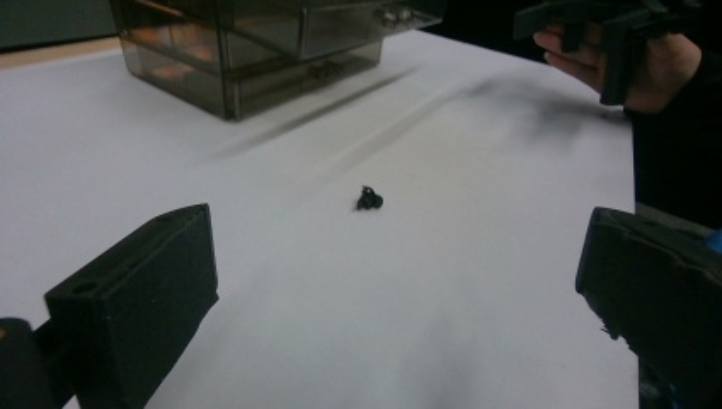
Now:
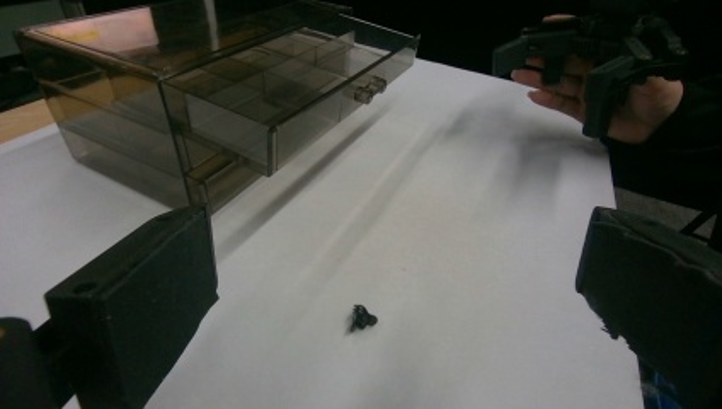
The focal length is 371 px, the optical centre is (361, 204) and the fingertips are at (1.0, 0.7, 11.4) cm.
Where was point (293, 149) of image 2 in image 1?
[322, 50]
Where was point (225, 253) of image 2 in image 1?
[250, 146]
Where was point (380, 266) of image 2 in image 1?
[392, 171]
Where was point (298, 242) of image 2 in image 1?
[318, 147]
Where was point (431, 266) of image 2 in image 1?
[441, 177]
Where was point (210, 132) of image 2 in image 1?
[250, 29]
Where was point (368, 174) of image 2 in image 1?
[390, 111]
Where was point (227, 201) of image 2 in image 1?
[257, 113]
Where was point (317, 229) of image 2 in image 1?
[337, 140]
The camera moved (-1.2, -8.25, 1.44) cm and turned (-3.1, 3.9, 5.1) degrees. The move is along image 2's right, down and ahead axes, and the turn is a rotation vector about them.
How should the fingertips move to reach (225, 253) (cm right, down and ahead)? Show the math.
Match in image 1: (250, 146)
Lens distortion: small
With the camera's turn undone = (250, 146) rotated by (3.1, -3.9, -5.1) degrees = (215, 135)
Shift in y = 135 - 253 = -118 px
Pixels from centre = 135 - 204 = -69 px
Depth = (focal length · move down - pixels from centre · move ahead) / shift = (371 · (-8.25) - (-69) · 1.44) / (-118) = (-3060.75 - (-99.36)) / (-118) = -2961.39 / (-118) = 25.1 cm
Right of the camera = (x - centre x) · depth / focal length = (225 - 361) · 25.1 / 371 = -9.2 cm
Down from the camera = (y - centre y) · depth / focal length = (253 - 204) · 25.1 / 371 = 3.3 cm
Offset = (right, down, depth) - fingertips = (-9.2, 3.3, 25.1) - (1.0, 0.7, 11.4) = (-10.2, 2.6, 13.7) cm
Between the fingers? no
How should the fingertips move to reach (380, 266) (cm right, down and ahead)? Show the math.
Match in image 1: (392, 171)
Lens distortion: small
With the camera's turn undone = (392, 171) rotated by (3.1, -3.9, -5.1) degrees = (363, 149)
Shift in y = 149 - 266 = -117 px
Pixels from centre = 149 - 204 = -55 px
Depth = (focal length · move down - pixels from centre · move ahead) / shift = (371 · (-8.25) - (-55) · 1.44) / (-117) = (-3060.75 - (-79.2)) / (-117) = -2981.55 / (-117) = 25.5 cm
Right of the camera = (x - centre x) · depth / focal length = (380 - 361) · 25.5 / 371 = 1.3 cm
Down from the camera = (y - centre y) · depth / focal length = (266 - 204) · 25.5 / 371 = 4.3 cm
Offset = (right, down, depth) - fingertips = (1.3, 4.3, 25.5) - (1.0, 0.7, 11.4) = (0.3, 3.6, 14.1) cm
Between the fingers? no
